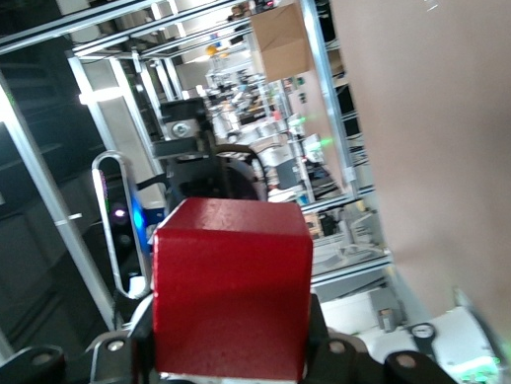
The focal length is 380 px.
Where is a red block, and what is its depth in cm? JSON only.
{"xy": [234, 258], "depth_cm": 12.1}
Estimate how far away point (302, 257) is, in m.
0.12
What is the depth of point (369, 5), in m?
0.93
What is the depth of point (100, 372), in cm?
10.3
